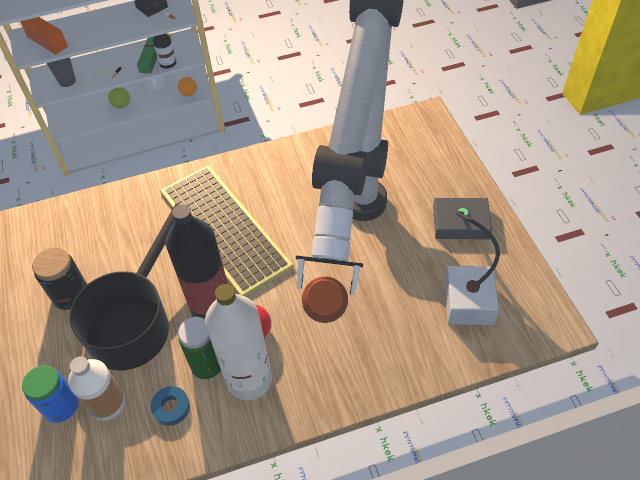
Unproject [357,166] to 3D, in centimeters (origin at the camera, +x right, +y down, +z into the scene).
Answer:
(6.5, -12.8, 119.3)

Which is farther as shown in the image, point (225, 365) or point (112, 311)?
point (112, 311)

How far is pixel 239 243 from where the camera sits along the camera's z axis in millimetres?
1480

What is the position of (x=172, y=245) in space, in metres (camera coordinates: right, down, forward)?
(-0.256, 0.010, 1.193)

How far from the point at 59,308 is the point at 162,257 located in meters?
0.23

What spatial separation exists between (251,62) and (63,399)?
2.02 m

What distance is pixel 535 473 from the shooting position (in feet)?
3.22

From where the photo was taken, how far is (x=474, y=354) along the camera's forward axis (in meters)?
1.32

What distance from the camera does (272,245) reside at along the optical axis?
147.3cm

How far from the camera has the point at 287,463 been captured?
1922 mm

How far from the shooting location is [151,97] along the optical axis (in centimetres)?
257.8

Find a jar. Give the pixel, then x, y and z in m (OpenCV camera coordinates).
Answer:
[58, 276], at (-0.504, 0.070, 1.325)

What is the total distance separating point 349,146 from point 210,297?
1.277 ft

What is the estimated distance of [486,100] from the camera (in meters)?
2.76

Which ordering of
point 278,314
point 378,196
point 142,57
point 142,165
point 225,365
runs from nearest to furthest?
point 225,365 → point 278,314 → point 378,196 → point 142,57 → point 142,165

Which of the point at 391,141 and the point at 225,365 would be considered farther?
the point at 391,141

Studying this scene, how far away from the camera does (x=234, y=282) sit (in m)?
1.42

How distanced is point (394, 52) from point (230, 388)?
2.06 metres
